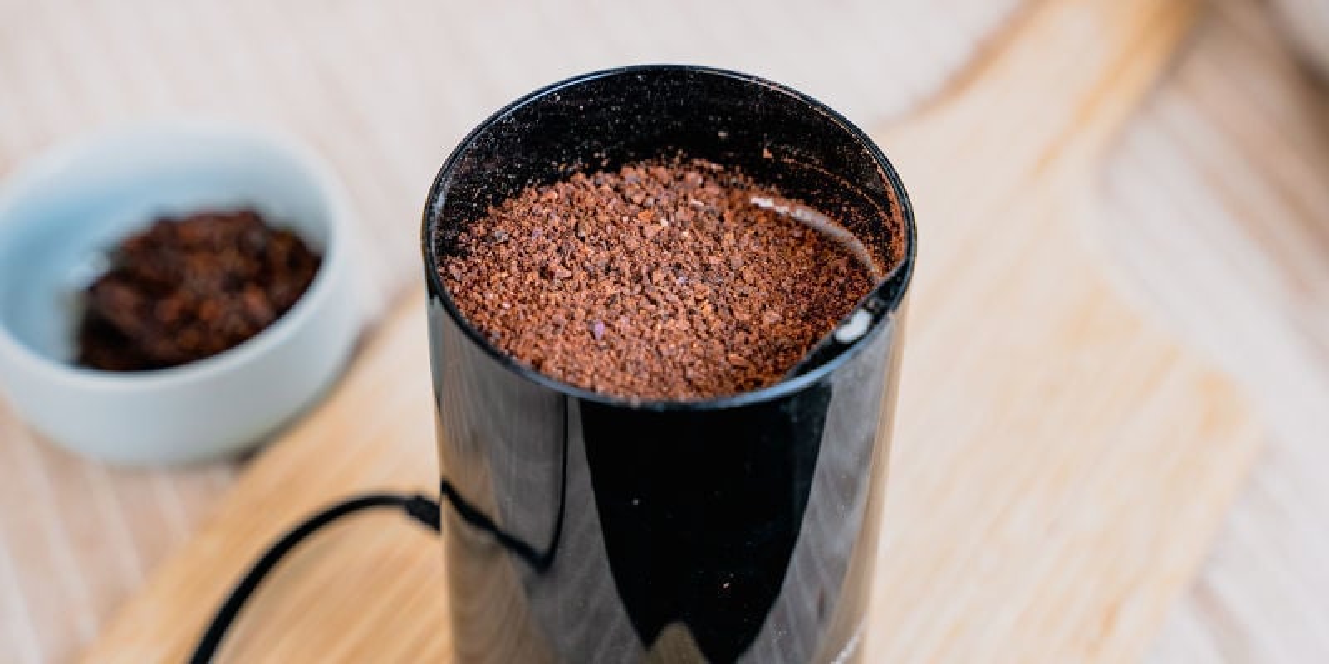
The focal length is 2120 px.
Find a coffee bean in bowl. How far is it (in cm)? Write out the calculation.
Pixel: (191, 291)
Opposite edges: (78, 336), (304, 244)
Apparent size = sqrt((304 - 78)^2 + (336 - 244)^2) = 244 px
True size: about 5.4 cm
Depth = focal length * true size / apparent size = 2120 * 5.4 / 244 = 46.9 cm
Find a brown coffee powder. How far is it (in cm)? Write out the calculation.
Pixel: (653, 281)
Opposite edges: (441, 271), (869, 288)
Apparent size = sqrt((869 - 441)^2 + (288 - 271)^2) = 428 px
True size: about 6.8 cm
Depth = focal length * true size / apparent size = 2120 * 6.8 / 428 = 33.7 cm
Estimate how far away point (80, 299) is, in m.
0.48
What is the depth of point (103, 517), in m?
0.45
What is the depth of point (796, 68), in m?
0.55
